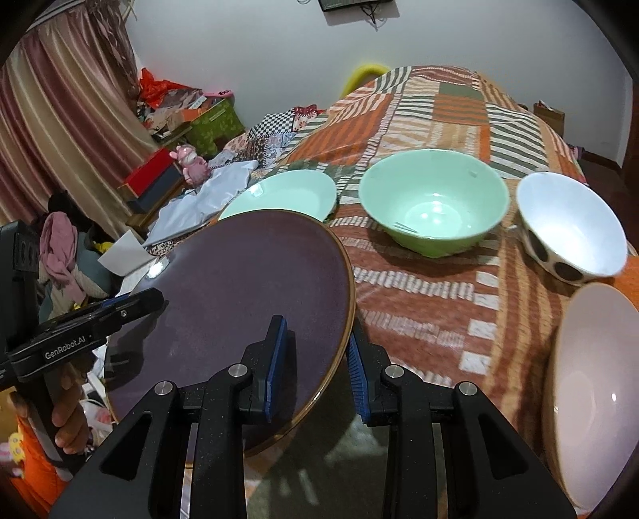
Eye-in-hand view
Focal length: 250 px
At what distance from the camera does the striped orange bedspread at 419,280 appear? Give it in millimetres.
Around 188 mm.
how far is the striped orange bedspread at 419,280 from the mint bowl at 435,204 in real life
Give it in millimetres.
Around 105 mm.
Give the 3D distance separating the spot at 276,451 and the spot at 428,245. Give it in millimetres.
Around 187 mm.
